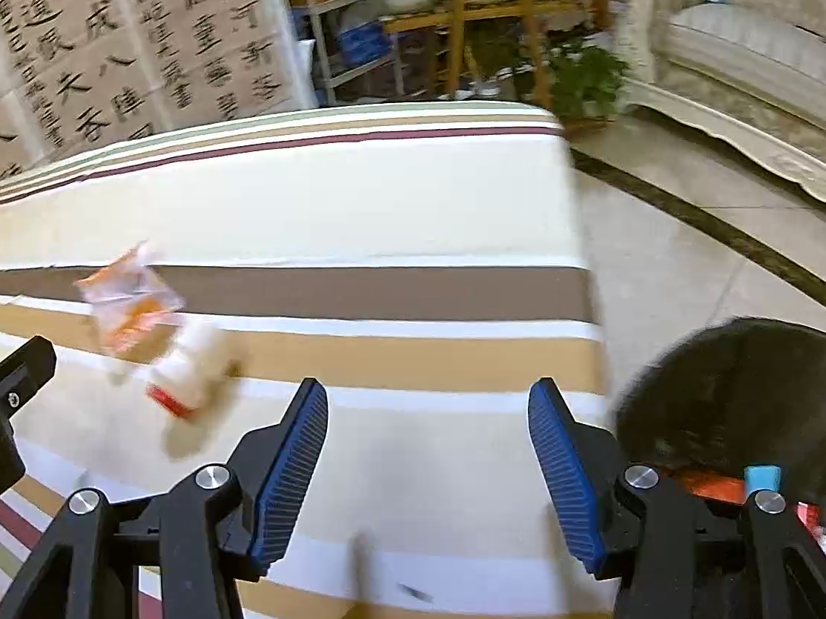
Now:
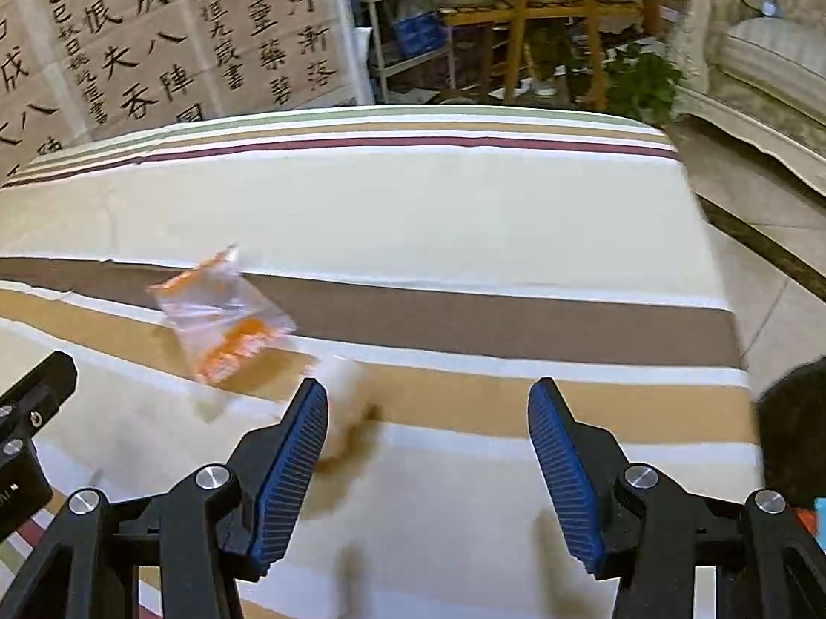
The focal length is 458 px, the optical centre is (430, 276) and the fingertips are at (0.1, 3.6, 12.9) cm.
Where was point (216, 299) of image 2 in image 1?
[128, 287]
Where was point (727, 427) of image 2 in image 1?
[570, 378]
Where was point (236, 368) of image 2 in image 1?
[136, 340]
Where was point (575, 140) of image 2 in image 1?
[456, 126]
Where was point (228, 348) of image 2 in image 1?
[130, 324]
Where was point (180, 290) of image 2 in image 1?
[100, 281]
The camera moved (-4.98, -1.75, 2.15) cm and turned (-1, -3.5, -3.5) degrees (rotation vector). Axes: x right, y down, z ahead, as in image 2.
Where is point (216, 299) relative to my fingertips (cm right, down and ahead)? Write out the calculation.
In image 1: (128, 287)
Lens distortion: too large to triangulate
Estimated depth ≈ 18.8 cm
Right of the camera ≈ -9.5 cm
Down from the camera ≈ 1.0 cm
From the fingertips = (right, down, depth) − fingertips = (-9.5, 1.0, 18.8) − (0.1, 3.6, 12.9) = (-9.6, -2.6, 5.9) cm
Between the fingers? no
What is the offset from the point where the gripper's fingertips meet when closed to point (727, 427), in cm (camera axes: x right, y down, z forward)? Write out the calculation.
In image 1: (570, 378)
Lens distortion: too large to triangulate
Estimated depth ≈ 13.3 cm
Right of the camera ≈ 10.7 cm
Down from the camera ≈ 5.4 cm
From the fingertips = (right, down, depth) − fingertips = (10.7, 5.4, 13.3) − (0.1, 3.6, 12.9) = (10.6, 1.8, 0.4) cm
Between the fingers? no
